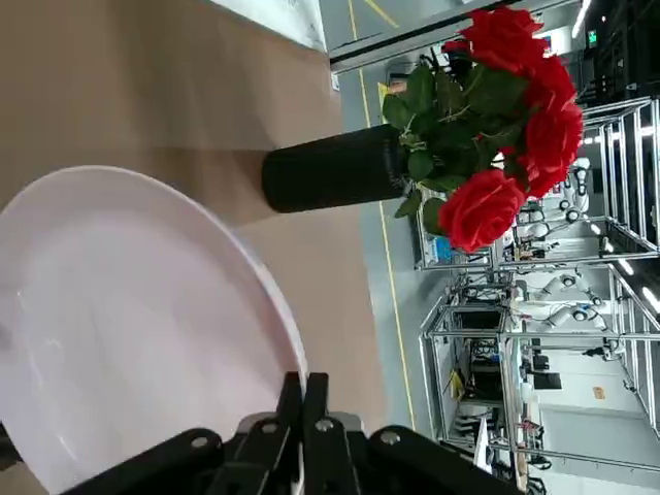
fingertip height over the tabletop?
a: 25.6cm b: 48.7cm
a

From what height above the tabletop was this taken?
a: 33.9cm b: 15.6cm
a

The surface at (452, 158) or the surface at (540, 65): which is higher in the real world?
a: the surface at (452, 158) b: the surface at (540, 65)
b

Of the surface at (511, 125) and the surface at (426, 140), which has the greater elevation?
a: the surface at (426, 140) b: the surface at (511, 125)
b

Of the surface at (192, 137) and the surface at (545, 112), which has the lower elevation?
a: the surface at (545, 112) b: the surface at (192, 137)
b

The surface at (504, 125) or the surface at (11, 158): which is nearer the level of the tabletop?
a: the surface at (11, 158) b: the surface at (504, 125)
a

